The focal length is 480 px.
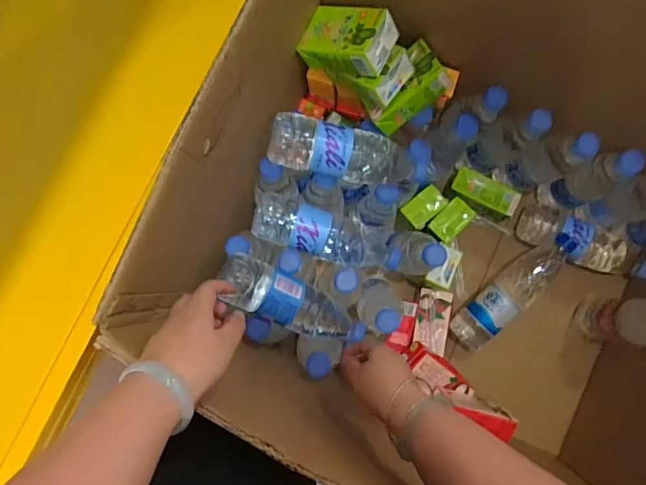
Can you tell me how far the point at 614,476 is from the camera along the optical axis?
70.0 cm

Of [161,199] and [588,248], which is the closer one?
[161,199]

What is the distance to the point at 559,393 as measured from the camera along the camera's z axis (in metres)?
0.832

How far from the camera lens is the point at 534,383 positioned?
2.801 feet

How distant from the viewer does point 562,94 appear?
2.112 ft

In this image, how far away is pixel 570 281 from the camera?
0.905 meters

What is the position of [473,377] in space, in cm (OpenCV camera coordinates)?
(28.0, 25.1, 90.0)

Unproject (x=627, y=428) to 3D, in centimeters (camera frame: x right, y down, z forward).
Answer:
(44.9, 27.4, 71.2)

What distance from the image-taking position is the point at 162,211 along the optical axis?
431mm

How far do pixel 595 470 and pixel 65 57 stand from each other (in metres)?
0.921

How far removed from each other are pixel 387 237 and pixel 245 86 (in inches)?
11.99

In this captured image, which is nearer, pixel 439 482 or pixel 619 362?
pixel 439 482

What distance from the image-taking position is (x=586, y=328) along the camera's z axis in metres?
0.813

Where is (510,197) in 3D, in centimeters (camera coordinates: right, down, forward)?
(30.2, -7.3, 78.1)

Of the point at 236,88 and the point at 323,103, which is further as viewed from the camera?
the point at 323,103

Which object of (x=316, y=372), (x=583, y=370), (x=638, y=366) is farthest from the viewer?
(x=583, y=370)

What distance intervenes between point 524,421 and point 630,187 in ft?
1.427

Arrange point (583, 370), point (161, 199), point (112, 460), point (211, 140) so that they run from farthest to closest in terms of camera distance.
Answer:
point (583, 370), point (211, 140), point (161, 199), point (112, 460)

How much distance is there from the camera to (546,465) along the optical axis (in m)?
0.811

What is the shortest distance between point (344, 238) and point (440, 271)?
0.170m

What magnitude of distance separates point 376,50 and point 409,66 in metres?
0.058

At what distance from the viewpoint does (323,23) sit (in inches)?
23.08

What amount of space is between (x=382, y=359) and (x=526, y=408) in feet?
1.690
